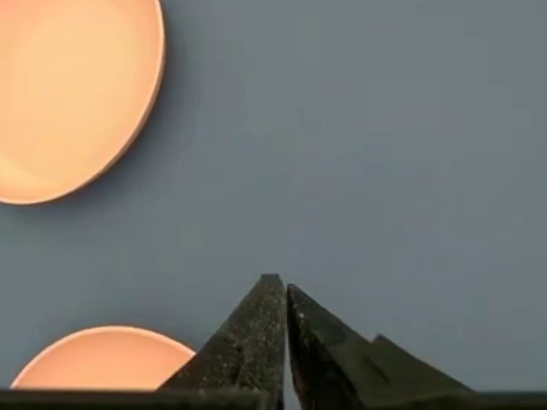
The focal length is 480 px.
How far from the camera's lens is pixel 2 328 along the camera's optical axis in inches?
12.46

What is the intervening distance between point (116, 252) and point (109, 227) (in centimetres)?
1.8

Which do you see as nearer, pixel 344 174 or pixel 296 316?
pixel 296 316

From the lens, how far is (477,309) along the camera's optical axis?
0.246 metres

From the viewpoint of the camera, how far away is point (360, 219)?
268 millimetres

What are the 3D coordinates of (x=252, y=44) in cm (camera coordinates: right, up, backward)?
(-1.4, 10.1, -30.3)

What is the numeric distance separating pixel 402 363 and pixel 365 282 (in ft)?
0.651

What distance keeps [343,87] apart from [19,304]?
0.259 m

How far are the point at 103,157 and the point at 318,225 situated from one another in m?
0.147

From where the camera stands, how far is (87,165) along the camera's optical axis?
31.0cm

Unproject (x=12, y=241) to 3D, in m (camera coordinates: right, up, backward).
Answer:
(-0.188, -0.026, -0.326)

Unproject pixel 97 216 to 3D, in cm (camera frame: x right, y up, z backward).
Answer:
(-11.8, -0.8, -31.1)

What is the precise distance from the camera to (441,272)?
0.253 meters

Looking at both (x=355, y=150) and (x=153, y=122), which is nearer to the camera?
(x=355, y=150)

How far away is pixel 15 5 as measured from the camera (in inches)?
13.66

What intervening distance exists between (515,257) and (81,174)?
0.259 meters

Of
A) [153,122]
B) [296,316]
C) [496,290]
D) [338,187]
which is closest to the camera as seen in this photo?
[296,316]

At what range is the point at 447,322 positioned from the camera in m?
0.249

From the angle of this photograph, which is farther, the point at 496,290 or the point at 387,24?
the point at 387,24

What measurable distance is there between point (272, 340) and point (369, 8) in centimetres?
26.0

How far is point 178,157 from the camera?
0.303 metres

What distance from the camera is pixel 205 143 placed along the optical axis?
30.0 centimetres

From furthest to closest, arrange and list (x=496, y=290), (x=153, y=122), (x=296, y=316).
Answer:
(x=153, y=122), (x=496, y=290), (x=296, y=316)
